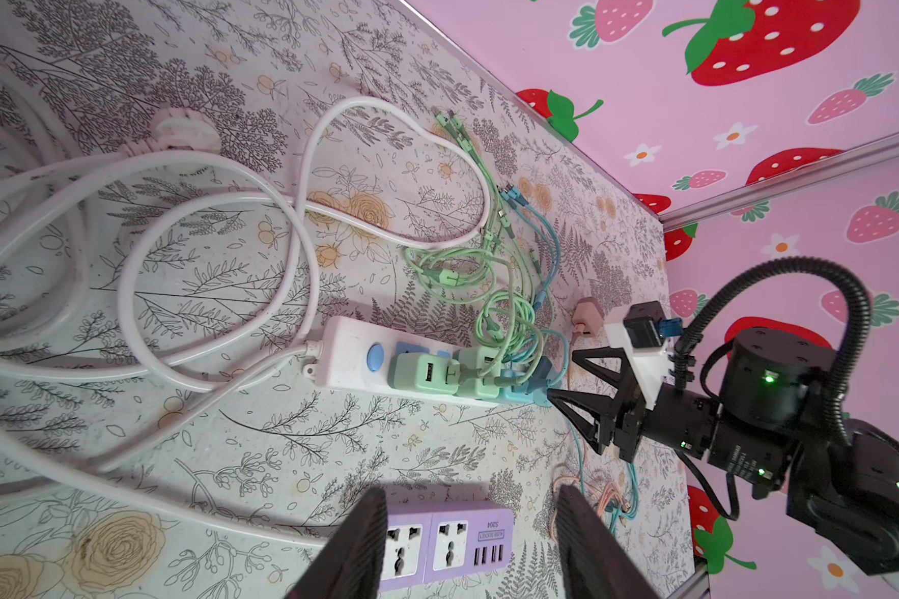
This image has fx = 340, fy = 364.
Operator: How far forward must the end effector still travel before its fingertips draw level with the white power strip @ (361, 347)?
Robot: About 160 millimetres.
Operator: How far forward must the end effector still travel before its fingertips draw level with the purple power strip @ (456, 534)?
Robot: About 116 millimetres.
Operator: Lateral shift needed to align the end effector with the white power strip @ (361, 347)?
Robot: Left by 89 millimetres.
Operator: Need to know: does aligning with the purple power strip @ (456, 534) require a leftward move of the jaws? (Y/N)
Robot: Y.
Operator: Tell me the up/down offset of the purple power strip @ (456, 534) relative to the end effector's line of sight in the wrist image.
Robot: Down by 209 millimetres.
